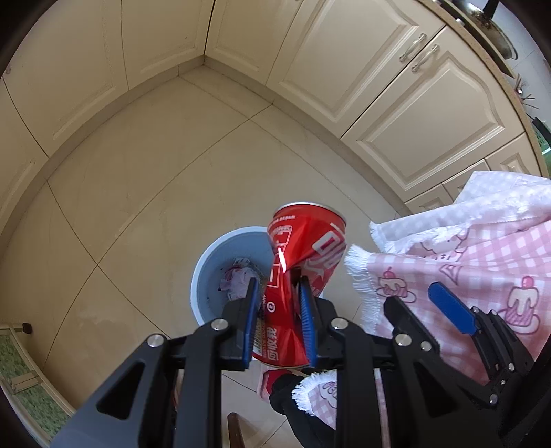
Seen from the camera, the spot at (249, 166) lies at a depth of 725 mm.
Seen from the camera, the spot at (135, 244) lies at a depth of 529 mm.
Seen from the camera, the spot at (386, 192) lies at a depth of 870 mm.
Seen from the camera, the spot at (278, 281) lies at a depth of 103 mm.
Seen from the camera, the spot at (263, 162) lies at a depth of 747 mm.
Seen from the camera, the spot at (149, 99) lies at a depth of 670 mm.
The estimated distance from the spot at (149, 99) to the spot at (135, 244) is 644 mm.
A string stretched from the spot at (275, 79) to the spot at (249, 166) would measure 410 mm.
